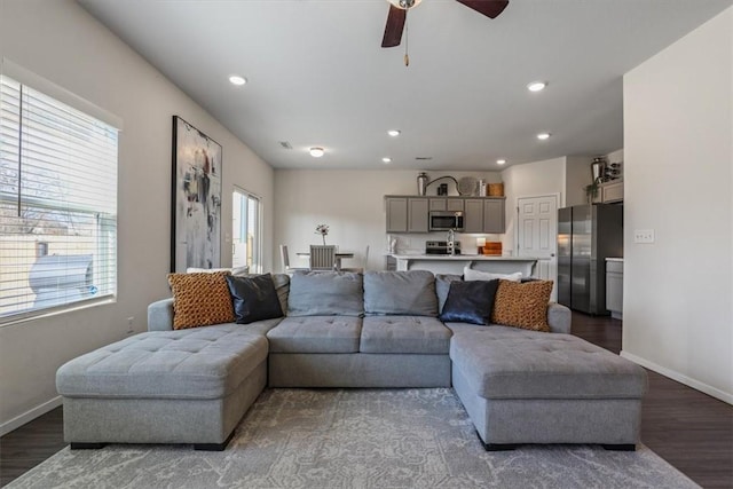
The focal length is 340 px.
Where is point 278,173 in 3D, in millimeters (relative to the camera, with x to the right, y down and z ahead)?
(-1888, -1530, 7305)

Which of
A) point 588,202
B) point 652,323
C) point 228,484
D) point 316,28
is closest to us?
point 228,484

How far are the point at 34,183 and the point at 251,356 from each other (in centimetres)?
168

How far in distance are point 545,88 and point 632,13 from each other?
1.15 m

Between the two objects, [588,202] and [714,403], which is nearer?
[714,403]

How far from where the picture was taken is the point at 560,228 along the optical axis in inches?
238

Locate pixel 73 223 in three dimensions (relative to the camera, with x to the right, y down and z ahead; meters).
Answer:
(-2.02, -0.14, 2.33)

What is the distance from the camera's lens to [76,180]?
2340mm

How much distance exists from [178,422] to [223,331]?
752 mm

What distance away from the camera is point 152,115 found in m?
3.09

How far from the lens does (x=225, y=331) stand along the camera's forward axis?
2418 millimetres

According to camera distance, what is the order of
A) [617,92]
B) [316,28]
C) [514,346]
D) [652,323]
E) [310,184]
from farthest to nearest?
[310,184] → [617,92] → [652,323] → [316,28] → [514,346]

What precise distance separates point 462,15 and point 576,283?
4747 millimetres

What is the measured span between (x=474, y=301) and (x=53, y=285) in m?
2.96

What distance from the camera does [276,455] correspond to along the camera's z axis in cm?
172

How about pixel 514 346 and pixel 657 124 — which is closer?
pixel 514 346

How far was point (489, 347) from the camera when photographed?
80.0 inches

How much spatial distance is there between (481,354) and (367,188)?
576 centimetres

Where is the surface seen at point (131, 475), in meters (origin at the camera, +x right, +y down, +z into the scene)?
(-1.08, 1.06, 1.55)

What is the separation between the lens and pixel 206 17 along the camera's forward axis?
2406mm

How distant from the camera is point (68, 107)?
223 centimetres

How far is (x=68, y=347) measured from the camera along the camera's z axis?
2258 millimetres

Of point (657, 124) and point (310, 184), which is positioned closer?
point (657, 124)
